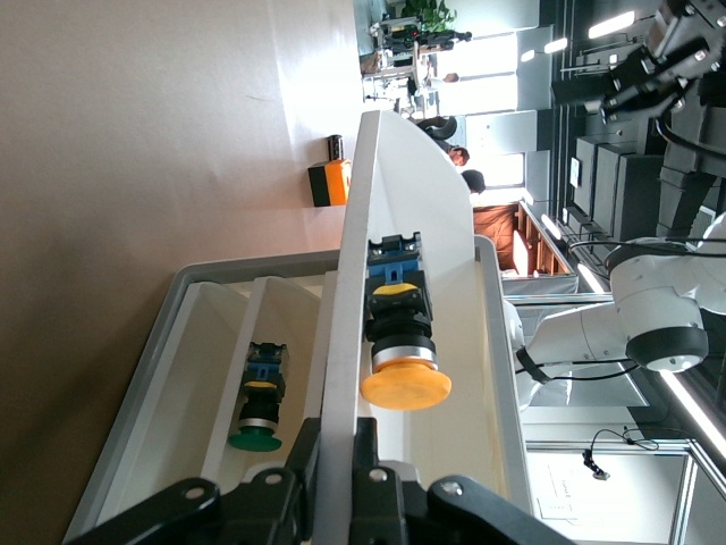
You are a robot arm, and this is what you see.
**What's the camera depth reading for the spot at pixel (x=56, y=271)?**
About 283 mm

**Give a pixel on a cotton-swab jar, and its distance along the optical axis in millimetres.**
No cotton-swab jar in this image

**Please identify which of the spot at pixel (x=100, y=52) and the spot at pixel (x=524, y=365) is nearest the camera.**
The spot at pixel (x=100, y=52)

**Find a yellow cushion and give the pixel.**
Yellow cushion not found

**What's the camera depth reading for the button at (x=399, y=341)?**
About 198 mm

